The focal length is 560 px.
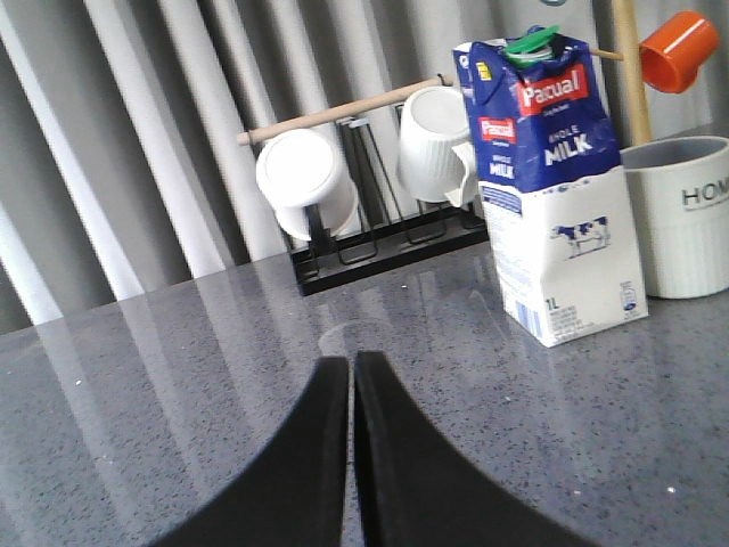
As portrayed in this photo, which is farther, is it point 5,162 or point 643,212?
point 5,162

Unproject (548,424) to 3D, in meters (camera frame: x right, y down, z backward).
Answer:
(0.099, 0.095, -0.305)

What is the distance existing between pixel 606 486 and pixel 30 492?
0.36m

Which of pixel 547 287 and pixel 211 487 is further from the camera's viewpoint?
pixel 547 287

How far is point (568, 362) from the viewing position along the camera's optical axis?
35.2 cm

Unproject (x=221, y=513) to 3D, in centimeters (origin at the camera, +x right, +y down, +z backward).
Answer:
(-1.6, 3.0, -6.4)

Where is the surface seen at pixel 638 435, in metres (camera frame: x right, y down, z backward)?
(0.136, 0.093, -0.280)

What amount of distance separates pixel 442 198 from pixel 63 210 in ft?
1.69

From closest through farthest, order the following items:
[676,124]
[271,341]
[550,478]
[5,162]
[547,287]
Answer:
[550,478]
[547,287]
[271,341]
[5,162]
[676,124]

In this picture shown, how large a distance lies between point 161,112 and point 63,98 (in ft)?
0.38

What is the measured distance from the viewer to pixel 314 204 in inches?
20.98

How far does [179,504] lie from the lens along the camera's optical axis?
32.5 cm

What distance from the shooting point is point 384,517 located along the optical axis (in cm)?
6.6

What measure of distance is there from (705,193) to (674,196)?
0.057ft

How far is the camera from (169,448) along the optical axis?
1.261ft

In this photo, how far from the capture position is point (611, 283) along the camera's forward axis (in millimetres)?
360

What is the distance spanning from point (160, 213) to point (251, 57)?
0.815 feet

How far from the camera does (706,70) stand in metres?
0.81

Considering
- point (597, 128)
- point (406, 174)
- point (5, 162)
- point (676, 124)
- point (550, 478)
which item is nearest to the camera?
point (550, 478)

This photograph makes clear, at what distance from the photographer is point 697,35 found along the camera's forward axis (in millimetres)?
637

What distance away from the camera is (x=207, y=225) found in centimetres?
75.8

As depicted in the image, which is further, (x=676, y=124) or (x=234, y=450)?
(x=676, y=124)

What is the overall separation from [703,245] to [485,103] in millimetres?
170
